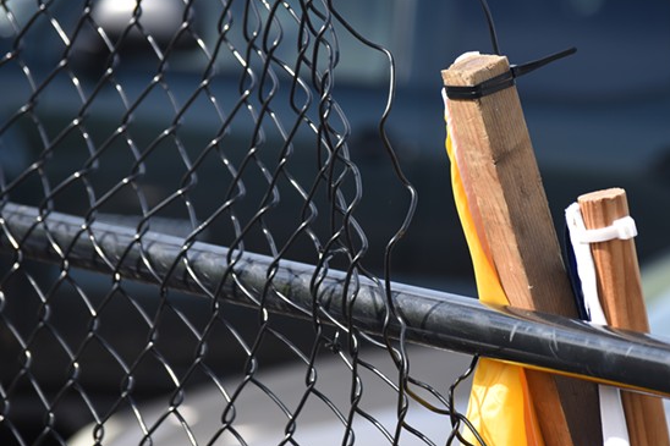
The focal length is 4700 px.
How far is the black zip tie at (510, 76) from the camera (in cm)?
365.8
